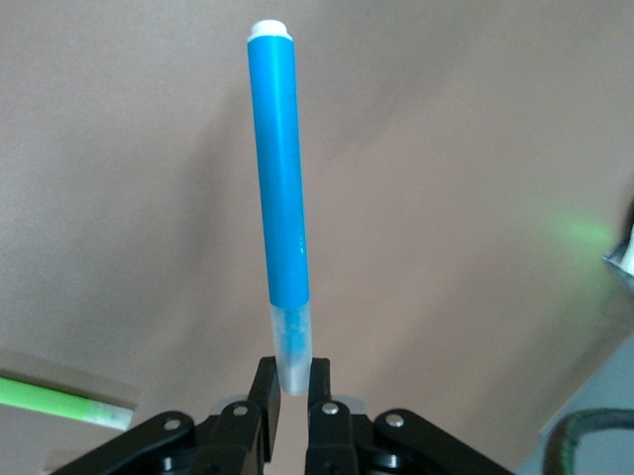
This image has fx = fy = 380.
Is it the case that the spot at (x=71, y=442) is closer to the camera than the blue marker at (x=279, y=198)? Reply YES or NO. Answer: NO
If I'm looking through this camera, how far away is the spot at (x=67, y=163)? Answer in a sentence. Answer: It's roughly 23.3 cm from the lens.
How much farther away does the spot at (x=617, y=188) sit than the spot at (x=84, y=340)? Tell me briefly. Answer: Looks like 14.3 cm.
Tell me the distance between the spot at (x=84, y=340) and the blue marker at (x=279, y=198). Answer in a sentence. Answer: It's about 24.0 cm.
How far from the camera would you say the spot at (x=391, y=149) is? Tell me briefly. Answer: 30.6 cm or so.
